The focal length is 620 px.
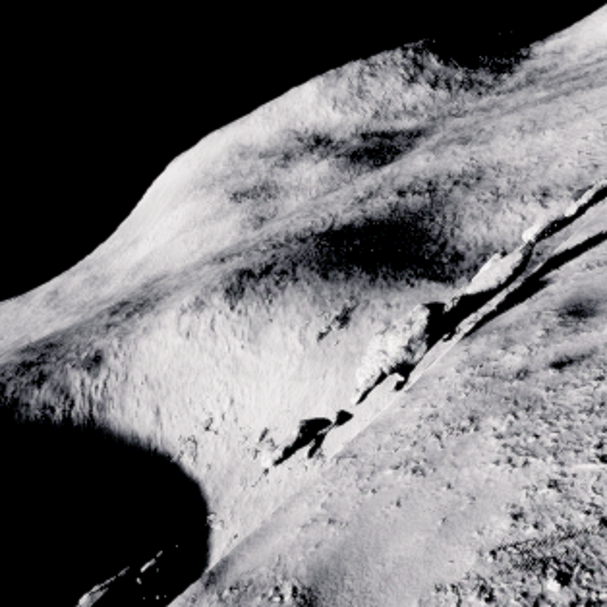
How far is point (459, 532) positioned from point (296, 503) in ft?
7.02

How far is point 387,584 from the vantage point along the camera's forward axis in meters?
2.89

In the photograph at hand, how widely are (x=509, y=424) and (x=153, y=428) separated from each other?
68.7m

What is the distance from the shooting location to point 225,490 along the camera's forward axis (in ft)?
183

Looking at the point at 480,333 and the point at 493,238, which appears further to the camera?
the point at 493,238

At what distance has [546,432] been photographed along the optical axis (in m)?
3.52

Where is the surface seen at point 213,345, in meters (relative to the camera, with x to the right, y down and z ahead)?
(-9.60, 5.11, 71.82)

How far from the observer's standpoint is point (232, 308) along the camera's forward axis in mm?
74519

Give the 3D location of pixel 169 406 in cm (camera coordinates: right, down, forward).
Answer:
(-1426, 1170, 6991)

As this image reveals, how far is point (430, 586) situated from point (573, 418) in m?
1.48

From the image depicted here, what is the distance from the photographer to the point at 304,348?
6312cm

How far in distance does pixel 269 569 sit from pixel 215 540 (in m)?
49.3

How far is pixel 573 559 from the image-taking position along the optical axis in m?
2.24

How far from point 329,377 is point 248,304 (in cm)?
1986

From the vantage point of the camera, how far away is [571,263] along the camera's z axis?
25.8ft

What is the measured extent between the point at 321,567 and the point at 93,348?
8436 cm

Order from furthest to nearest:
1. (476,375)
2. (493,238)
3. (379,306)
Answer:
(493,238) → (379,306) → (476,375)

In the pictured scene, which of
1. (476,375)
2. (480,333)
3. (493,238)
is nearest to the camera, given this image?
(476,375)

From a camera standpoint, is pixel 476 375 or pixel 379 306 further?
pixel 379 306

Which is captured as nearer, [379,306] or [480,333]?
[480,333]

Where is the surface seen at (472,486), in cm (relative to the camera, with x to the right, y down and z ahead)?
(98, 107, 339)

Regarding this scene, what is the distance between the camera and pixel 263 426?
5926 cm

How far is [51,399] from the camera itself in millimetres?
77467
